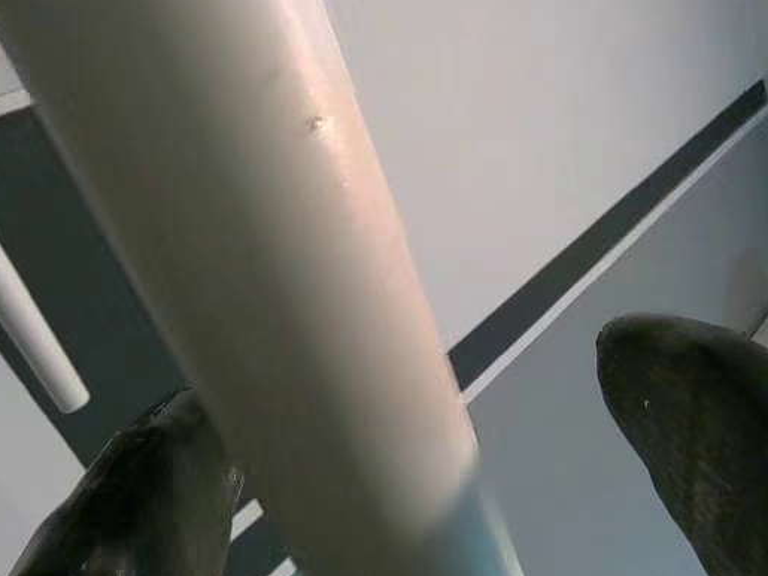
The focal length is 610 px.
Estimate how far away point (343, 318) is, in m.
0.067
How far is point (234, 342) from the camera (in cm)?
6.7
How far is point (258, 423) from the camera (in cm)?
7.1
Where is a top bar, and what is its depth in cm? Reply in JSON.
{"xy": [260, 248], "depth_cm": 6.2}
